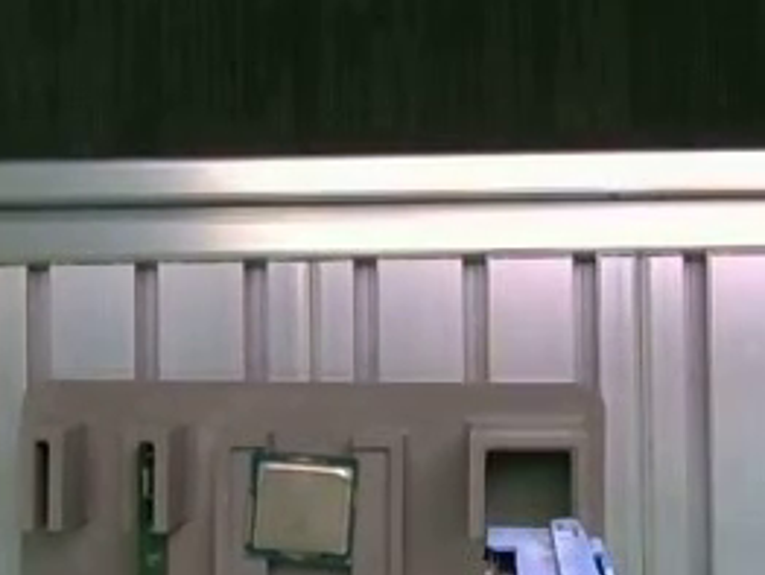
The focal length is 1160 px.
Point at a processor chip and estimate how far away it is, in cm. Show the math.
Location: (305, 491)
Opposite edges: (299, 559), (305, 457)
Span in pixels = √((305 - 299)² + (559 - 457)²) = 102 px
Physical span ≈ 3.5 cm
Distance = focal length · physical span / span in pixels = 1160 · 3.5 / 102 = 39.8 cm
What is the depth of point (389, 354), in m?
0.414
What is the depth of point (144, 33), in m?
1.253
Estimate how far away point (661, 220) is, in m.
0.418
